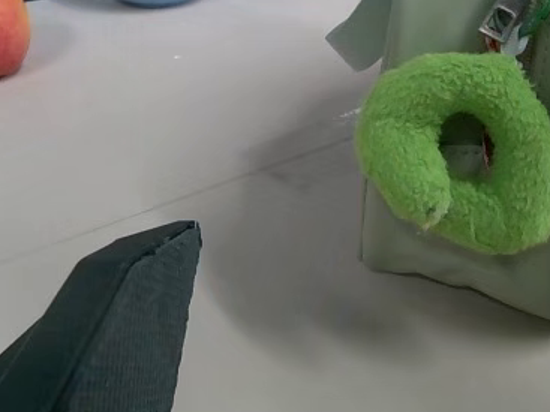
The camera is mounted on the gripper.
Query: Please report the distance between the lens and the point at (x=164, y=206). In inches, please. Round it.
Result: roughly 12 inches
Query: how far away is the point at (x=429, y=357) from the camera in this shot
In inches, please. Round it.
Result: roughly 8 inches
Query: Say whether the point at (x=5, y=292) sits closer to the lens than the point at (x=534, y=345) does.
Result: no
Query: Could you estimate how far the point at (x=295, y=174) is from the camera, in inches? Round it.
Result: roughly 13 inches
